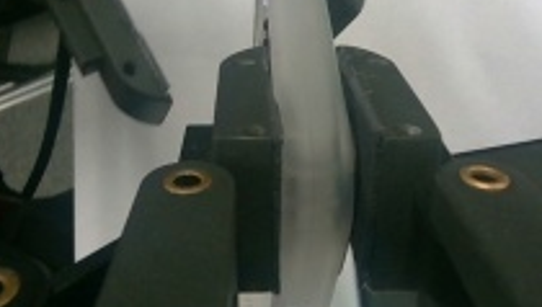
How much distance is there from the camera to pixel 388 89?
91mm

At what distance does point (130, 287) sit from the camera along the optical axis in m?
0.058

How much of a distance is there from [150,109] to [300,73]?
5.0 cm

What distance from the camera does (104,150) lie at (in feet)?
1.077

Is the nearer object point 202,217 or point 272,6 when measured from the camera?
point 202,217

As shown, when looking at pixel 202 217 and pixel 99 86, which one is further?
pixel 99 86

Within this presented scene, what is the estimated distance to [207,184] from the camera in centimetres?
7.4

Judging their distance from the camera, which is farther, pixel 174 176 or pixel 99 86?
pixel 99 86

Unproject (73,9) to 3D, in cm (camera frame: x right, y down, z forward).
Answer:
(-4.8, -3.5, 13.2)

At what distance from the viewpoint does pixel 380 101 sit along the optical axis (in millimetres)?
87

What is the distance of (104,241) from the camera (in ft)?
0.966

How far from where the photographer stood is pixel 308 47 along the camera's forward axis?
0.101 meters

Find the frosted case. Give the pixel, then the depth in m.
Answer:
[298,16], 0.107 m

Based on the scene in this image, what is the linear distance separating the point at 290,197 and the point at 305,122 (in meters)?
0.012

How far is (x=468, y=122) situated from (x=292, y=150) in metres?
0.205

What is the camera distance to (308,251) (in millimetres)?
90

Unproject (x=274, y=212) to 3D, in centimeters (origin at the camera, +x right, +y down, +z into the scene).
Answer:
(0.0, 0.8, 8.0)

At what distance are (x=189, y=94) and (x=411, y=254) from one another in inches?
10.36
